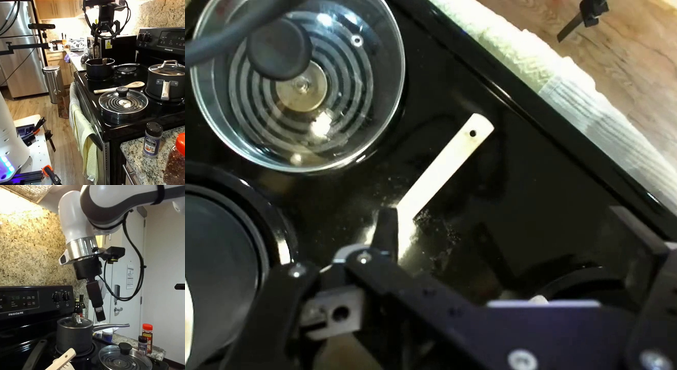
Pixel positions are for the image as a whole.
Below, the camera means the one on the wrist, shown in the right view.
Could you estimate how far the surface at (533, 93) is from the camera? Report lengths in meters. 0.386 meters
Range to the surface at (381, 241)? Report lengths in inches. 5.1 inches
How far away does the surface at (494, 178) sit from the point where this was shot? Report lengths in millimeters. 397 millimeters
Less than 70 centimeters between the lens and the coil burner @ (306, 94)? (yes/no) yes
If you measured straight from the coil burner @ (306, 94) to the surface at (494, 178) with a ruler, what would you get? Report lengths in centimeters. 21.1 centimeters
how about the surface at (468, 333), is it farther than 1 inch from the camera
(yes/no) yes
